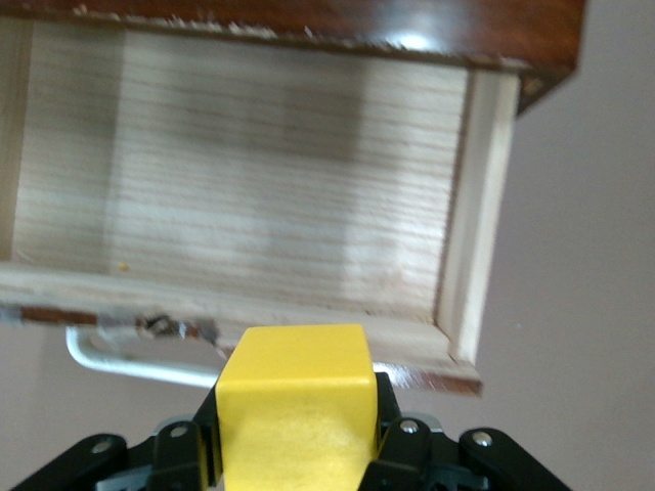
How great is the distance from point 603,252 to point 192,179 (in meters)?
0.37

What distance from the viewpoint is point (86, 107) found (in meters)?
0.28

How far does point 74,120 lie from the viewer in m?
0.28

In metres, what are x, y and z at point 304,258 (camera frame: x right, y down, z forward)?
(-0.018, 0.008, 0.277)

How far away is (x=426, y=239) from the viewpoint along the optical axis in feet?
0.90

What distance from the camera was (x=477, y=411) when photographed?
380 millimetres

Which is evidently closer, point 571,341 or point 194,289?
point 194,289

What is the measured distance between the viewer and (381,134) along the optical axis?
10.76 inches

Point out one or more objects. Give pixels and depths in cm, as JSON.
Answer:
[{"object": "white U-shaped handle", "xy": [124, 358], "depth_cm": 22.6}, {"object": "small bright yellow cube", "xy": [298, 410], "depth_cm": 12.5}]

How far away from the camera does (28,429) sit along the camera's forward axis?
387 millimetres

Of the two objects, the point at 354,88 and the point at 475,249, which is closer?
the point at 475,249

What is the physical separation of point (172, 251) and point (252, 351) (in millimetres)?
158

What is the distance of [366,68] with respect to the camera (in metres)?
0.27

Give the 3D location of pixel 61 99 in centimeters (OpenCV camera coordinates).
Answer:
(-19.1, -10.5, 27.9)

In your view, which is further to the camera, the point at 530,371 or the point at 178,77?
the point at 530,371

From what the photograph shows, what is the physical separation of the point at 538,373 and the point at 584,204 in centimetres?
16.8

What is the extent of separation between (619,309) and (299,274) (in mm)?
318

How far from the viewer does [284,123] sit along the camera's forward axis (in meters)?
0.28
